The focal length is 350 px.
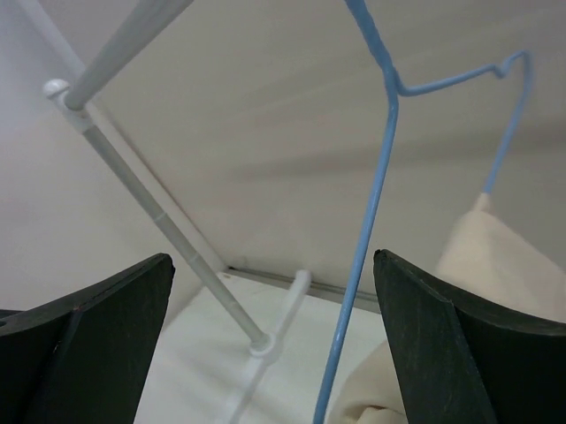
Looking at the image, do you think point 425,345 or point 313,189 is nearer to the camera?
point 425,345

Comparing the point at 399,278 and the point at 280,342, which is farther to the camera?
the point at 280,342

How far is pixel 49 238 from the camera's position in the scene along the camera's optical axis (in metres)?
0.751

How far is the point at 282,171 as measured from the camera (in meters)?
0.578

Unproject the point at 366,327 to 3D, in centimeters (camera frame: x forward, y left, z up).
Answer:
(59.2, -13.9, -19.2)

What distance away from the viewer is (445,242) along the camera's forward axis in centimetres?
46.6

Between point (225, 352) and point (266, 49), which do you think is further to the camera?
point (225, 352)

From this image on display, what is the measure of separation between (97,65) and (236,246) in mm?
618

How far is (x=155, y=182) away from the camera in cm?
89.0

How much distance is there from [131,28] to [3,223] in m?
0.672

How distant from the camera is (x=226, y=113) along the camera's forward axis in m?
0.563

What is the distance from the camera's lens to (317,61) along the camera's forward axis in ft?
1.332

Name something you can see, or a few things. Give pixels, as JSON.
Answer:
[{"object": "hanger", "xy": [376, 177]}]

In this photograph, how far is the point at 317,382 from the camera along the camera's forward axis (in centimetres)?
55.4

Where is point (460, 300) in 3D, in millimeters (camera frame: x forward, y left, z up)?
(89, -45, -22)

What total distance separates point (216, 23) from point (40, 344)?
0.478 meters

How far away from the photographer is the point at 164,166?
82.7 cm

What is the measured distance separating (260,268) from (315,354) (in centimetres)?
32.4
